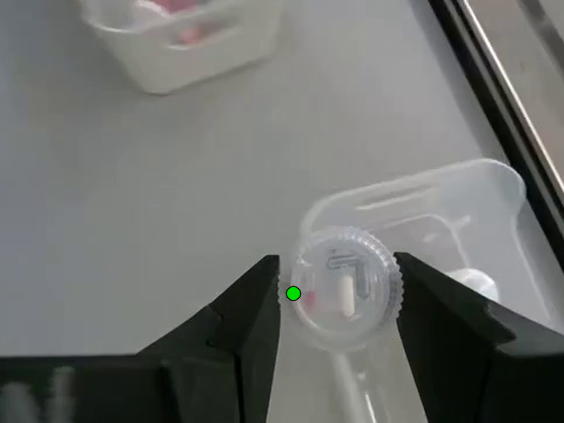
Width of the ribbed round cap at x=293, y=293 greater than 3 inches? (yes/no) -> No
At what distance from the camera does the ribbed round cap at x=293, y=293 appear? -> 3.7 inches
